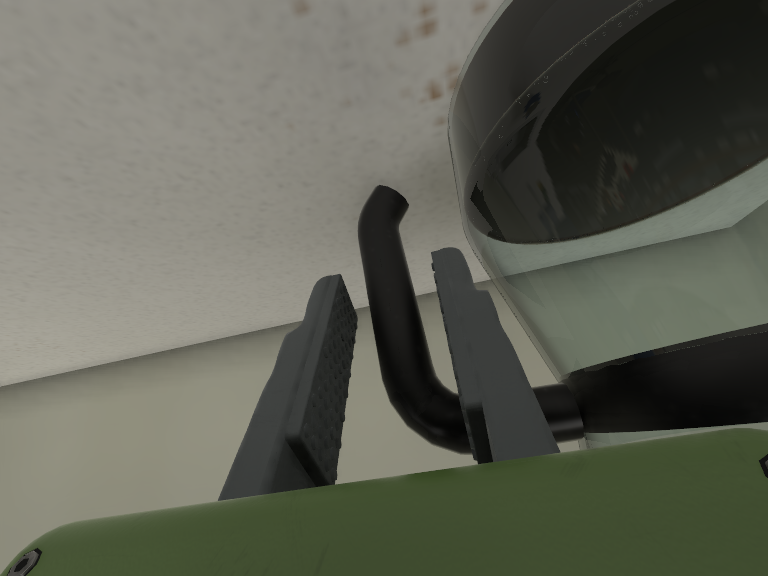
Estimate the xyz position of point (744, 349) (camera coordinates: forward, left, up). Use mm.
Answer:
(64, -66, -11)

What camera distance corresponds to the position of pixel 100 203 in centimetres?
16.3

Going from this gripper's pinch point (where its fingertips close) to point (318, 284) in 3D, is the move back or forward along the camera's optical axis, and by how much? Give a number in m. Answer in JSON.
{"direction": "back", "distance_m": 0.018}

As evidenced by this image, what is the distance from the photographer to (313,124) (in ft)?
0.459

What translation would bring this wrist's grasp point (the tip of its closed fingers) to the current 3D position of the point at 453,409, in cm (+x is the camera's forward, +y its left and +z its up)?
(-4.3, -1.7, -4.2)

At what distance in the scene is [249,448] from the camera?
7.2 cm

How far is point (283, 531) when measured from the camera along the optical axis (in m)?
0.044

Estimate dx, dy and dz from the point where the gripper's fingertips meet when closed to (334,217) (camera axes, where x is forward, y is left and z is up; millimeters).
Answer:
(54, 31, 33)

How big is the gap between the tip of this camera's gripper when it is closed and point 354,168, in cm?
5.6

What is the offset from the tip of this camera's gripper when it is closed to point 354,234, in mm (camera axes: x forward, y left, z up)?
(74, 22, 26)

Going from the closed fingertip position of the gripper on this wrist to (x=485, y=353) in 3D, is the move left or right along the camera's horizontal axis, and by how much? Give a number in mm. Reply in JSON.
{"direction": "right", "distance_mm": 19}

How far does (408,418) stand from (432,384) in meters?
0.012

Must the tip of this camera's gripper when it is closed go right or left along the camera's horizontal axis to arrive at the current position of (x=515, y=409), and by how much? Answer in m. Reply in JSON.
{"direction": "right", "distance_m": 0.020}

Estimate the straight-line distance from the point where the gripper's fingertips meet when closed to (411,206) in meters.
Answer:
0.069

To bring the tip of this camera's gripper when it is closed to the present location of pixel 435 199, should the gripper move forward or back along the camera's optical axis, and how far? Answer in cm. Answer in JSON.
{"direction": "forward", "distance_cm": 5.3}

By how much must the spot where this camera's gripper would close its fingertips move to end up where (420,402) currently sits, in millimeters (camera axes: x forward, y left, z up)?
(-41, -7, -41)

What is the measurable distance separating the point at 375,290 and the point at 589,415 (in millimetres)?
71

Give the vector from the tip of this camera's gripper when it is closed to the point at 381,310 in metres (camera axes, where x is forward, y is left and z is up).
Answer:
(-0.028, 0.004, -0.015)

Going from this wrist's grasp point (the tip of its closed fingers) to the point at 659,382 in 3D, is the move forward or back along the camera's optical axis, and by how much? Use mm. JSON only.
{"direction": "back", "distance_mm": 72}
